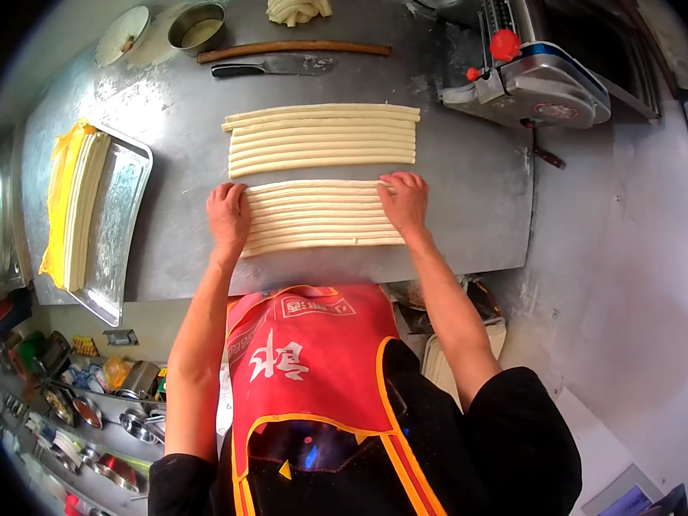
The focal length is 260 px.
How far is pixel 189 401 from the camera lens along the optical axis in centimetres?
25.4

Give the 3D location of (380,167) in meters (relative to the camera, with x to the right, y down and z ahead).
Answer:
(0.077, -0.200, 0.553)

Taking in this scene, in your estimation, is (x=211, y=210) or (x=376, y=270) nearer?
(x=211, y=210)

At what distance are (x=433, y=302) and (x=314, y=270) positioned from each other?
11.05 inches

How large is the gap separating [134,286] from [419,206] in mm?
739

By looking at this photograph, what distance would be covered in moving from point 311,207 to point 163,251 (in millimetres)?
371

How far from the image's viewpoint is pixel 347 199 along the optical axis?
0.558m

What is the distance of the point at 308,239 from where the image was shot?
22.55 inches

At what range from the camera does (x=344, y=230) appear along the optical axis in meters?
0.574

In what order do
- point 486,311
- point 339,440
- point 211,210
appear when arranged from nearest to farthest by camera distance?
1. point 339,440
2. point 211,210
3. point 486,311

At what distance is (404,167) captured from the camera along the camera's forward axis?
559 millimetres

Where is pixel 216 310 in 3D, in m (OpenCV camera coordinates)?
(-0.210, 0.084, 0.390)

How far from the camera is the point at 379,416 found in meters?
0.221

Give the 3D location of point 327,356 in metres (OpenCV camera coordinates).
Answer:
(-0.022, 0.122, 0.314)

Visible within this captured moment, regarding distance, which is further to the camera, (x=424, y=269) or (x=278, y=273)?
(x=278, y=273)

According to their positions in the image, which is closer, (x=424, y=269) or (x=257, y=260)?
(x=424, y=269)

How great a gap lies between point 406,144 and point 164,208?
1.854 ft

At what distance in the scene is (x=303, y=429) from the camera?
0.728ft

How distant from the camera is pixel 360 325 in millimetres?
399

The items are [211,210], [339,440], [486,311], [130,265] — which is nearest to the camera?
[339,440]

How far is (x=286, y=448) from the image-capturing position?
19.9 centimetres

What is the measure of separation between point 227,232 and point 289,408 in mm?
350

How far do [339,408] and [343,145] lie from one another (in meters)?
0.479
